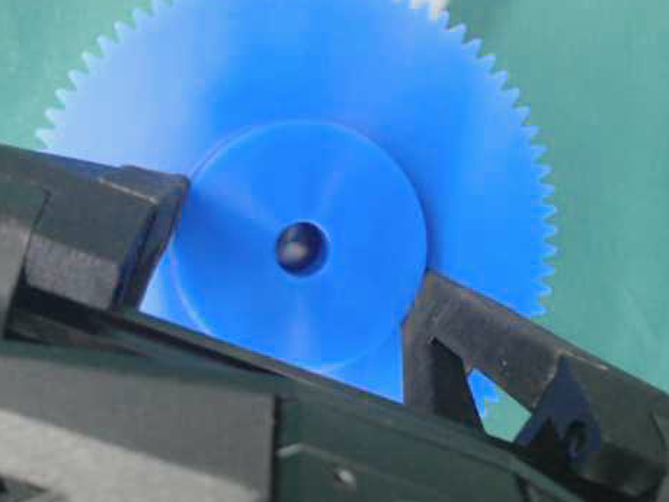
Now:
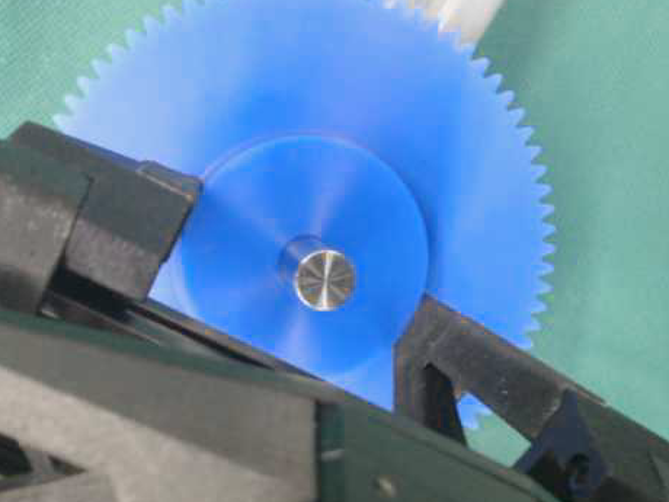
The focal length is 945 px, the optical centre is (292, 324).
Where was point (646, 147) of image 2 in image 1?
[542, 179]
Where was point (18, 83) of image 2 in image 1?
[22, 92]
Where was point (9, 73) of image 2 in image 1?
[15, 83]
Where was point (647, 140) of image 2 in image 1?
[543, 173]
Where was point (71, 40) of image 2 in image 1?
[71, 58]
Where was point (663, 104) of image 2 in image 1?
[557, 144]
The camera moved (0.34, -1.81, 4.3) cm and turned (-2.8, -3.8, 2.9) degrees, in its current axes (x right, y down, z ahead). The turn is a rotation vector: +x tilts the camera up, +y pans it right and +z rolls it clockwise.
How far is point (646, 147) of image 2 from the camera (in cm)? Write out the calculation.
In image 1: (542, 179)
Lens distortion: small
Corrected for the turn = (542, 179) rotated by (2.8, 3.8, -2.9) degrees = (604, 113)
Shift in x = 604 - 646 = -42 px
Pixels from centre = 604 - 292 = 312 px
Depth = (focal length * move right - pixels from centre * move ahead) / shift = (945 * 0.34 - 312 * 4.3) / (-42) = (321.3 - 1341.6) / (-42) = -1020.3 / (-42) = 24.3 cm
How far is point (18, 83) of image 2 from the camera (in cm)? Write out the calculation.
In image 1: (22, 92)
Lens distortion: small
Corrected for the turn = (22, 92) rotated by (2.8, 3.8, -2.9) degrees = (73, 59)
Shift in x = 73 - 18 = 55 px
Pixels from centre = 73 - 292 = -219 px
Depth = (focal length * move right - pixels from centre * move ahead) / shift = (945 * 0.34 - (-219) * 4.3) / 55 = (321.3 - (-941.7)) / 55 = 1263 / 55 = 23.0 cm
